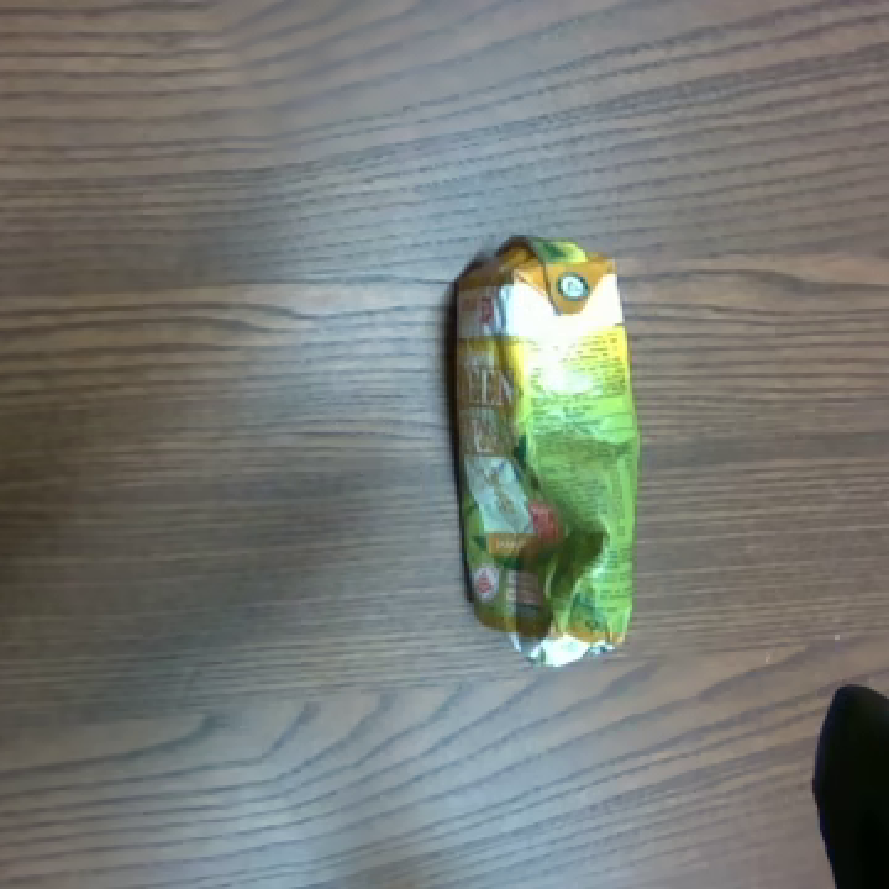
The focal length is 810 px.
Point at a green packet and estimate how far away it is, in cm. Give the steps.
Position in the image: (544, 455)
Endpoints: (528, 239), (566, 664)
Apparent span = √((566 - 528)² + (664 - 239)²) = 427 px
Physical span ≈ 14.4 cm
Depth = focal length · physical span / apparent span = 810 · 14.4 / 427 = 27.3 cm
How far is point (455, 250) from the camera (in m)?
0.30
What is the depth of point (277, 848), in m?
0.32
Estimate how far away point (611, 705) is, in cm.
33.0
